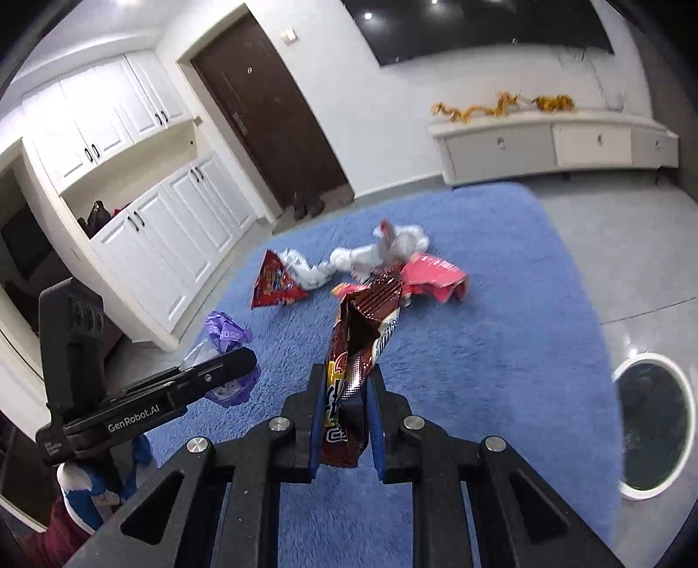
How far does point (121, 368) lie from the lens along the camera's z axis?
6.350 ft

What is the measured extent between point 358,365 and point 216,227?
2273mm

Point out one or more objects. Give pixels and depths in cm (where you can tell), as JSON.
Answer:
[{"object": "dark door", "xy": [271, 114], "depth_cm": 187.2}, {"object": "dark brown snack bag", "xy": [358, 345], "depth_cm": 12.1}, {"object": "red bag", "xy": [275, 284], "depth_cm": 37.3}, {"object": "pink wrapper", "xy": [432, 275], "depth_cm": 25.4}, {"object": "round white-rimmed bin", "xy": [655, 420]}]

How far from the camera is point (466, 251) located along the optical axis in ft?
0.993

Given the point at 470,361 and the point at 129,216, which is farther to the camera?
the point at 129,216

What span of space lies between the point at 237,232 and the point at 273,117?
110.7 centimetres

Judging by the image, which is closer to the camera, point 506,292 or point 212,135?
point 506,292

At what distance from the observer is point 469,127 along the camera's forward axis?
94.9 cm

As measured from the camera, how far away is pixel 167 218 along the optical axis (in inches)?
61.50

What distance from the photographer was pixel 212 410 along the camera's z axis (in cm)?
30.5

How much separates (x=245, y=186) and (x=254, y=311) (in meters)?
2.270

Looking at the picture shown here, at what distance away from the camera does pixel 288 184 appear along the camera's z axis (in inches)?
94.41

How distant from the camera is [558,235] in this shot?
250 mm

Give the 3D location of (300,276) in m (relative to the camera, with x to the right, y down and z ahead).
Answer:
(-0.060, -0.039, 0.363)

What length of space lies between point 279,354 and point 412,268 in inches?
7.50

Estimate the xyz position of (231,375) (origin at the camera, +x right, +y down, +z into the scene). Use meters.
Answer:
(-0.078, 0.049, 0.171)

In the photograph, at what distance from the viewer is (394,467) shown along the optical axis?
66 millimetres

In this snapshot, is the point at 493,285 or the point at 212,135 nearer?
the point at 493,285
